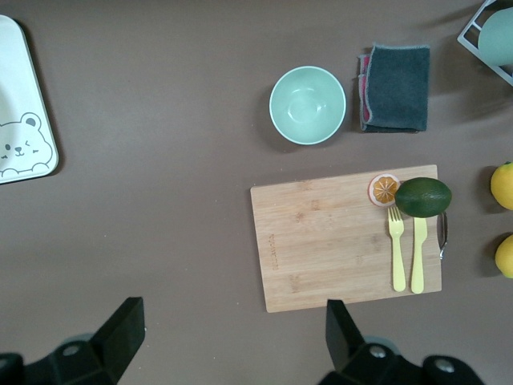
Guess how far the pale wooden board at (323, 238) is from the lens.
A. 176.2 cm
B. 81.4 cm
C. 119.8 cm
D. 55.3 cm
D. 55.3 cm
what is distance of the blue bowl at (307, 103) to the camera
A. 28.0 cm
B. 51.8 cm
B. 51.8 cm
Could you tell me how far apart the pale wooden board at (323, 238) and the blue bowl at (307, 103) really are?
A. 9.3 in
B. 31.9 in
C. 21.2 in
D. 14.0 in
A. 9.3 in
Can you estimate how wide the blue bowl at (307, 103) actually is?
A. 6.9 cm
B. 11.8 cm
B. 11.8 cm
